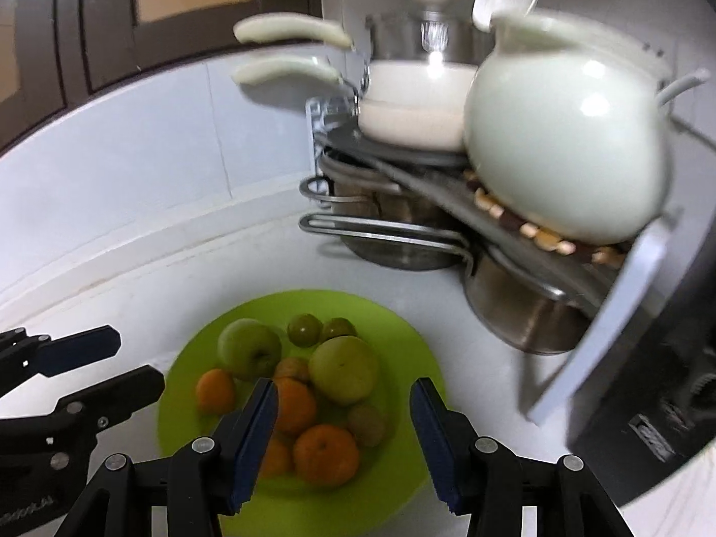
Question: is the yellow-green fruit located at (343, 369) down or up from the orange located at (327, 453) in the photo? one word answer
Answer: up

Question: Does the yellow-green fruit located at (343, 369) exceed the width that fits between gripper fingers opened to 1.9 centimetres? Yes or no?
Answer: Yes.

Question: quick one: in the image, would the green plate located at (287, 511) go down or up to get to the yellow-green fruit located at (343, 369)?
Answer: up

